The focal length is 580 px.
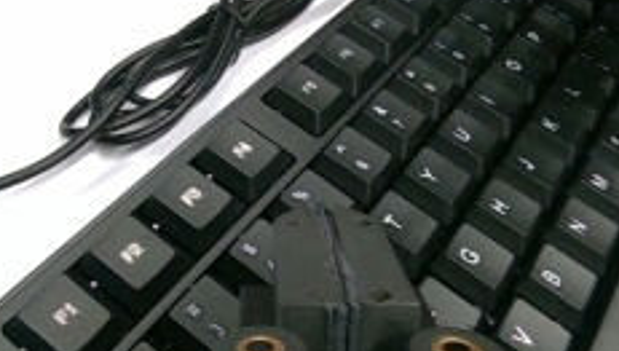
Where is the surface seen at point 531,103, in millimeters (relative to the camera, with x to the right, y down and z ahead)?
(67, -21, 182)

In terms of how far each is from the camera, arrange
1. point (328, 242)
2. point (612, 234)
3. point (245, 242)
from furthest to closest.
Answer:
1. point (612, 234)
2. point (245, 242)
3. point (328, 242)

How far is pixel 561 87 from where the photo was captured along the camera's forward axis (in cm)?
18.5

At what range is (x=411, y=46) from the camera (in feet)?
0.609

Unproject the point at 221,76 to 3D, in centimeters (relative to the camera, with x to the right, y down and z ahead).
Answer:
(-2.7, -3.0, 18.0)

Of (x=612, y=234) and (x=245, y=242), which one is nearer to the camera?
(x=245, y=242)

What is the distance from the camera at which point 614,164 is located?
169 millimetres

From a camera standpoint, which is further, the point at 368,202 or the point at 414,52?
the point at 414,52

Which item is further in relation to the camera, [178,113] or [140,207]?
[178,113]

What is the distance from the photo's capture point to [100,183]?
155 millimetres

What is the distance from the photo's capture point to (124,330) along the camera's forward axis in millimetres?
114

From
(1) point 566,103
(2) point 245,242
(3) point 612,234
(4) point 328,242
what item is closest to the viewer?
(4) point 328,242

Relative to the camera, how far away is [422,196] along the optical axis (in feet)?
0.490

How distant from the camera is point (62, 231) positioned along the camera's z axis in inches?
5.67

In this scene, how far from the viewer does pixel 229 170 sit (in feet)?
0.459

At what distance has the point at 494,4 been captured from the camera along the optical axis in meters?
0.203

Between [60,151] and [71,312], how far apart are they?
50 millimetres

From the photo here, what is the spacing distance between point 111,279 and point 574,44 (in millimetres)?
170

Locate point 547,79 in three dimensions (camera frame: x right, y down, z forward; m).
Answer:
(0.075, -0.030, 0.192)

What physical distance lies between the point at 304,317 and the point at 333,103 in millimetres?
94

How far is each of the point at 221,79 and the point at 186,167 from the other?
0.060 meters

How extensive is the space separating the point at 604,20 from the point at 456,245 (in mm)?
121

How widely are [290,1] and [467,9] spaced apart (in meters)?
0.059
